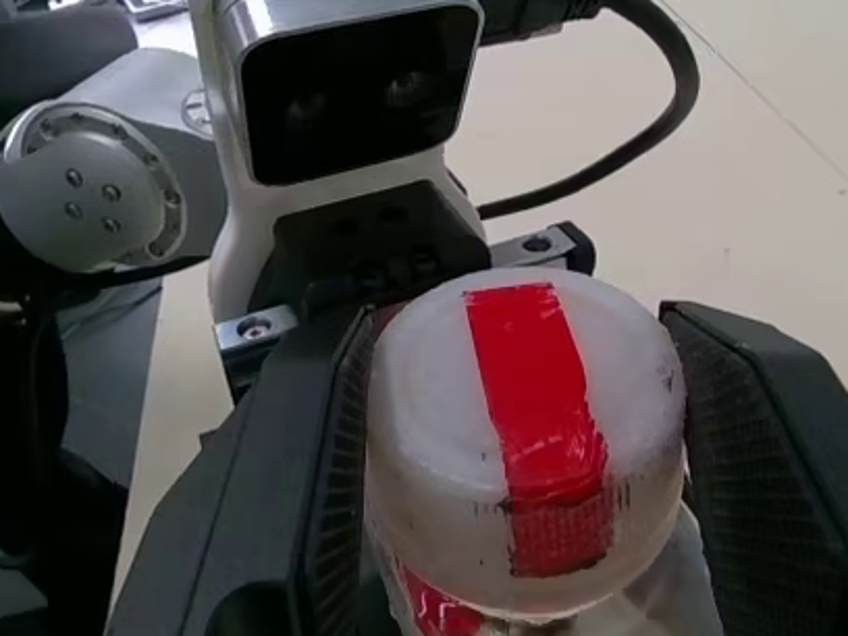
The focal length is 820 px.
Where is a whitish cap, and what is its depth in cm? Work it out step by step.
Location: (520, 422)
Edge pixels: (526, 271), (526, 614)
Size in the image = 614 - 271 = 343 px
True size ≈ 3.9 cm
Distance from the camera = focal length * true size / size in the image = 820 * 3.9 / 343 = 9.3 cm
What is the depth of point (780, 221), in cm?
42.0
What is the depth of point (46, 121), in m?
0.237
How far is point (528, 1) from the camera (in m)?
0.146
